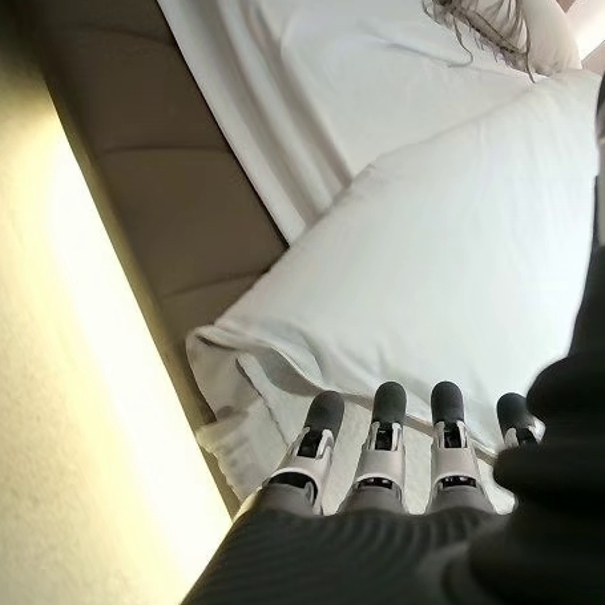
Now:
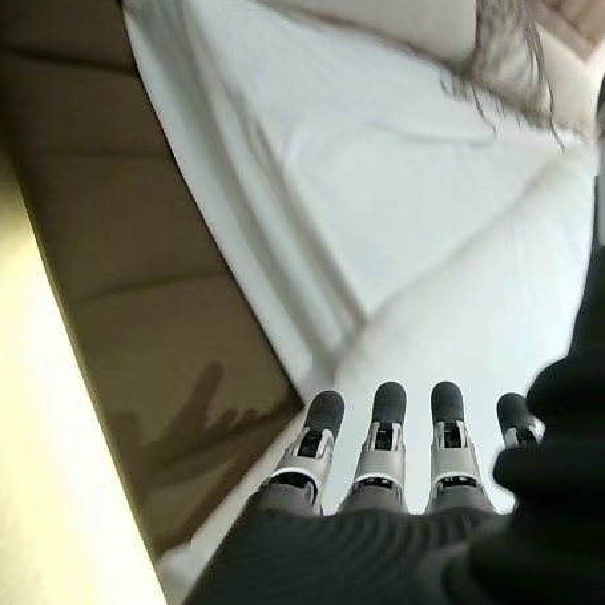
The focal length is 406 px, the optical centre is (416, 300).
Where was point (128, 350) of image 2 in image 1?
[145, 196]
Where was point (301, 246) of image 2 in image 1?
[295, 119]
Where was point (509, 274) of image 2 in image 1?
[473, 150]
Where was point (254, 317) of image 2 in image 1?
[252, 186]
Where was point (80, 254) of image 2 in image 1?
[98, 113]
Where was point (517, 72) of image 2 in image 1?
[495, 4]
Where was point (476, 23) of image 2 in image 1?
out of view
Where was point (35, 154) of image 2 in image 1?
[51, 23]
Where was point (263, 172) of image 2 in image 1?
[262, 52]
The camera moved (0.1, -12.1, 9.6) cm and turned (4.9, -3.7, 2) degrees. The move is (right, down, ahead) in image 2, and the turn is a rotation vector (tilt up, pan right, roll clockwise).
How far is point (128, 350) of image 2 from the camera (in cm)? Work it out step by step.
Match in image 1: (145, 196)
Lens distortion: small
Corrected for the turn = (145, 196) rotated by (-4.9, 3.7, -2) degrees = (183, 244)
Parallax in y = 244 − 350 = -106 px
Pixels from centre = 244 − 300 = -56 px
Depth = (focal length × move down − pixels from centre × move ahead) ÷ parallax = (406 × (-12.1) − (-56) × 9.6) ÷ (-106) = (-4912.6 − (-537.6)) ÷ (-106) = -4375 ÷ (-106) = 41.3 cm
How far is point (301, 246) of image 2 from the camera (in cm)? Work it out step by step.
Match in image 1: (295, 119)
Lens distortion: small
Corrected for the turn = (295, 119) rotated by (-4.9, 3.7, -2) degrees = (321, 165)
Parallax in y = 165 − 246 = -81 px
Pixels from centre = 165 − 300 = -135 px
Depth = (focal length × move down − pixels from centre × move ahead) ÷ parallax = (406 × (-12.1) − (-135) × 9.6) ÷ (-81) = (-4912.6 − (-1296)) ÷ (-81) = -3616.6 ÷ (-81) = 44.6 cm
